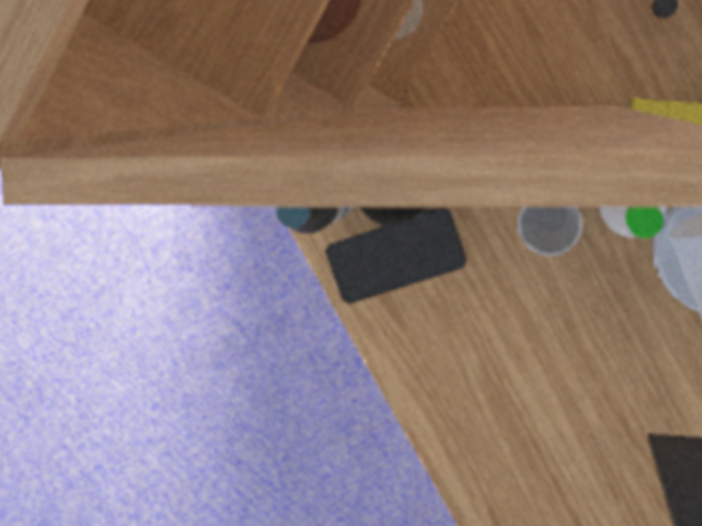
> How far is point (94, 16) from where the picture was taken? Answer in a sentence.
It's about 49 cm away.
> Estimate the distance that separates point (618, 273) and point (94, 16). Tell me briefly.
Roughly 62 cm in a straight line.
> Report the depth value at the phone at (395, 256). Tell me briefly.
Depth: 95 cm.
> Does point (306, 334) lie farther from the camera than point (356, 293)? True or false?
True
